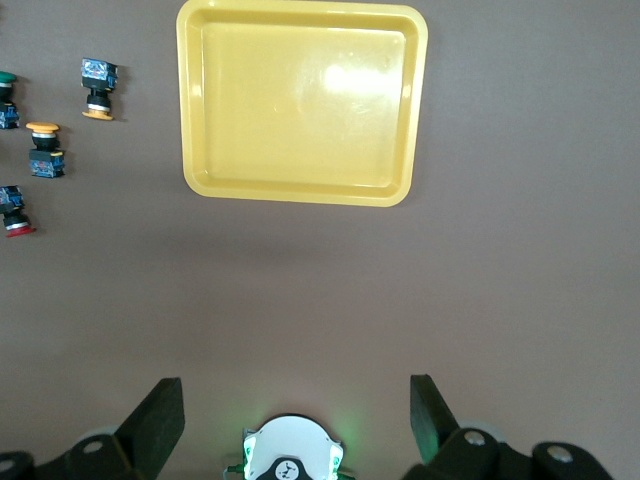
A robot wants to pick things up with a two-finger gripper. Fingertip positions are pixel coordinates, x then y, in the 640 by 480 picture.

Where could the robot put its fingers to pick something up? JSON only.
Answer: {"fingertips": [[103, 122], [110, 58]]}

